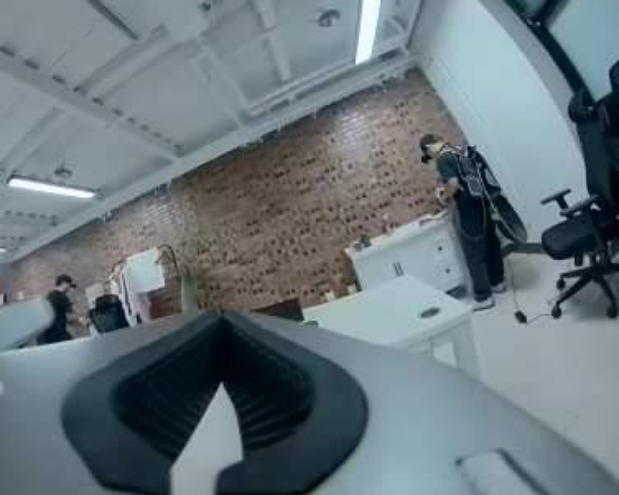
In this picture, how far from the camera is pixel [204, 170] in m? 2.83 metres
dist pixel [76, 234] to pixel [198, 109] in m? 3.14 metres
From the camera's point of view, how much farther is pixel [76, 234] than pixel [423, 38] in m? 0.82 metres
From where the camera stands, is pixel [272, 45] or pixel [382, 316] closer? Pixel [382, 316]
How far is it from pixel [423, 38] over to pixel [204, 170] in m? 3.03 metres
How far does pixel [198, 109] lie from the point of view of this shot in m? 2.28 metres
